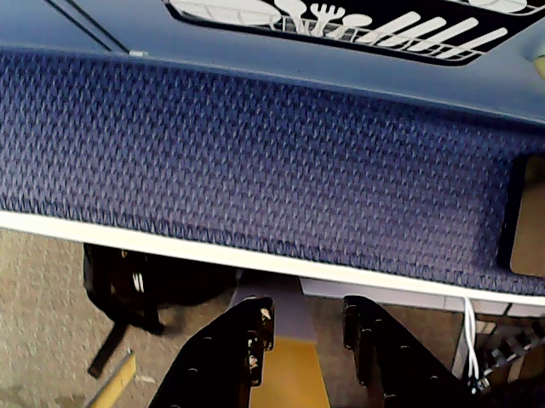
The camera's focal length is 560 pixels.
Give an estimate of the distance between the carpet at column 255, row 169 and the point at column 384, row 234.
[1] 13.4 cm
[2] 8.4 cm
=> 2
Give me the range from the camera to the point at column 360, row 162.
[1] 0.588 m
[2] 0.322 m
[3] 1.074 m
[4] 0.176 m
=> 2
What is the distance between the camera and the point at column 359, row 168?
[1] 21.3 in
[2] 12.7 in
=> 2
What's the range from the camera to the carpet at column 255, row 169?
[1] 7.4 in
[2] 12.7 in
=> 2
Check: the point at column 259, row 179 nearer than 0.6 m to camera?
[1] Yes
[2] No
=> 1
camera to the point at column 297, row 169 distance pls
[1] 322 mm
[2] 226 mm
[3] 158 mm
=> 1
